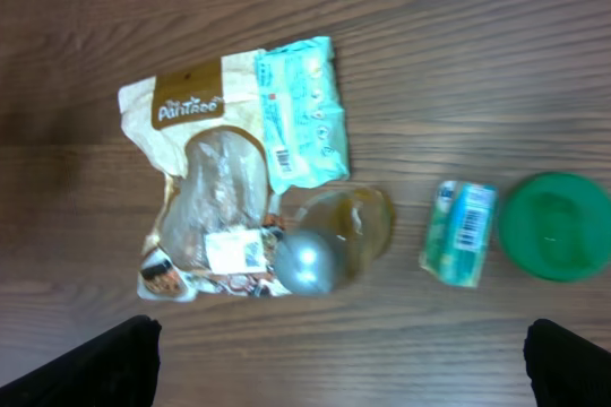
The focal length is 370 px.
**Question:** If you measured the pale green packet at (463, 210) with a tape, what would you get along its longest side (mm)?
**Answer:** 73 mm

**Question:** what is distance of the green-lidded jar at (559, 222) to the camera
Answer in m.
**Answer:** 0.215 m

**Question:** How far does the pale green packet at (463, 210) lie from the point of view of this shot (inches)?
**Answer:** 10.2 in

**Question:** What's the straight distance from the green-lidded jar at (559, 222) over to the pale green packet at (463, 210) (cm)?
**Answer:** 6.2 cm

